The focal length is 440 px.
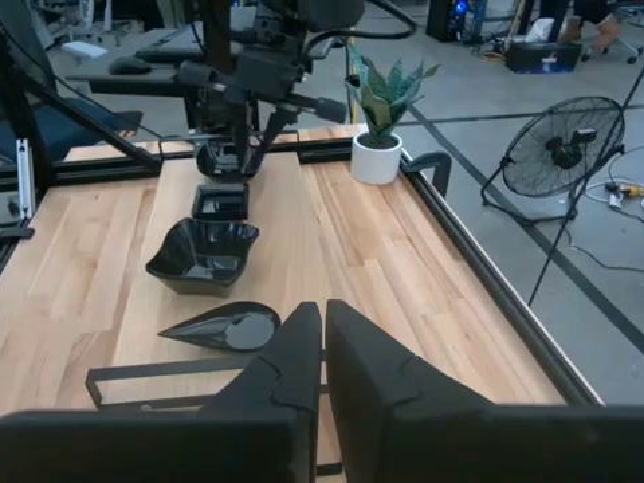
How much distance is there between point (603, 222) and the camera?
231.7 centimetres

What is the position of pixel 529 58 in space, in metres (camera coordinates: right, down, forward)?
(1.859, -1.657, 4.103)

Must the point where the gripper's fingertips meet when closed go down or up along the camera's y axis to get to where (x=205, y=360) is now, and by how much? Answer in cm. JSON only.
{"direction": "down", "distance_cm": 7.1}

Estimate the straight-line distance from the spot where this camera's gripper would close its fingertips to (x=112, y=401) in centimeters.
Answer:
27.5

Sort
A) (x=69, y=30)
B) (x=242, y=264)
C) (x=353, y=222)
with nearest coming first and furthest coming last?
(x=242, y=264), (x=353, y=222), (x=69, y=30)

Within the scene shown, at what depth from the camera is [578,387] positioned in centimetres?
50.6

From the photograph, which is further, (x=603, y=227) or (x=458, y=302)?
(x=603, y=227)

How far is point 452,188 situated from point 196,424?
2.596 metres

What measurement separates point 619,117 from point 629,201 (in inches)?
25.74

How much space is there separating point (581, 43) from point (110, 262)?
473.4 centimetres

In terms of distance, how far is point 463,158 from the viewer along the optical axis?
2.786 m

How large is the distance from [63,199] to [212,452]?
0.917 meters

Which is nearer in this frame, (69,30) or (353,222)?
(353,222)

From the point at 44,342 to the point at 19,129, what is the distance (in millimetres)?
445

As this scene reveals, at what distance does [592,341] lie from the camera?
169.6 centimetres

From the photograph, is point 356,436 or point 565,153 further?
point 565,153

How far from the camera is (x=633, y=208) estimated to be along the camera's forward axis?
7.958 ft

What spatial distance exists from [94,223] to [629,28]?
577.4cm

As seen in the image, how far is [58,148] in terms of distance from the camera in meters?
1.083

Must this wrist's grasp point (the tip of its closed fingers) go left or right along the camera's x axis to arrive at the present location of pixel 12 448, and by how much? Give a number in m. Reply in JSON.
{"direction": "left", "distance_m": 0.025}

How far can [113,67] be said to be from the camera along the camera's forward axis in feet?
3.974

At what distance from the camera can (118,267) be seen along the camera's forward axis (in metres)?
0.653

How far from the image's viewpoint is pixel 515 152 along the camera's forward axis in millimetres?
2160

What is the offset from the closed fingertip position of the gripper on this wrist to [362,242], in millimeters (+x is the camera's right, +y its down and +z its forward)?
(65, -18, 613)

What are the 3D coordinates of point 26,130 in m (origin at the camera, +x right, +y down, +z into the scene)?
(-0.548, -0.206, 0.752)

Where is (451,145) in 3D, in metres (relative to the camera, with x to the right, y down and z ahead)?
(0.838, -0.629, 2.940)

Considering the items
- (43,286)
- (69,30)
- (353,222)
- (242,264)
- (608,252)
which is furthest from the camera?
(69,30)
